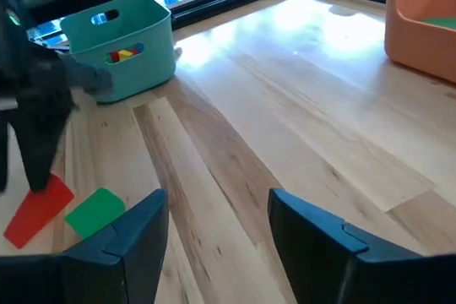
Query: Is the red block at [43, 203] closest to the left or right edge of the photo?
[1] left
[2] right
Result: 1
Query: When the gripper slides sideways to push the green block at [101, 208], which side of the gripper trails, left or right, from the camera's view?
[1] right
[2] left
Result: 1
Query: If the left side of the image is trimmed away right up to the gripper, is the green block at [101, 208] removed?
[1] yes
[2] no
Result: 1
